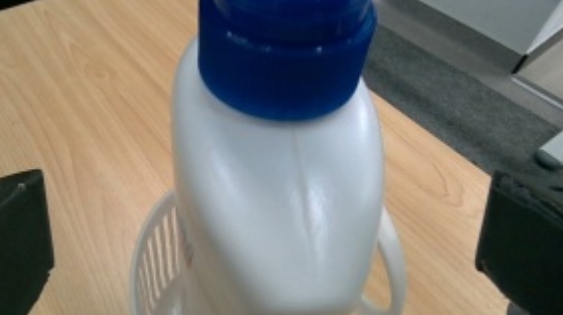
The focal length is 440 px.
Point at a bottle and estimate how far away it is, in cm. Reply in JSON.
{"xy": [280, 162], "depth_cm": 8.9}
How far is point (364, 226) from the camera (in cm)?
8.8
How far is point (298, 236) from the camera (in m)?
0.085
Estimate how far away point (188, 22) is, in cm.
48.0
